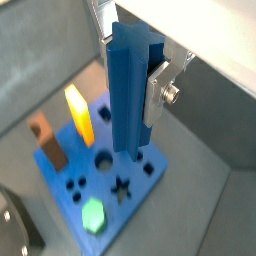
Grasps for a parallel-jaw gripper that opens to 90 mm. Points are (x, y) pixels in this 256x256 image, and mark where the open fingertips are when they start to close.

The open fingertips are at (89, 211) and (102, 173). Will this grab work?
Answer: No

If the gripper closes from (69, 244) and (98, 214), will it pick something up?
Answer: No

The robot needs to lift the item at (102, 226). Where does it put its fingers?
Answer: [[82, 234], [107, 202]]

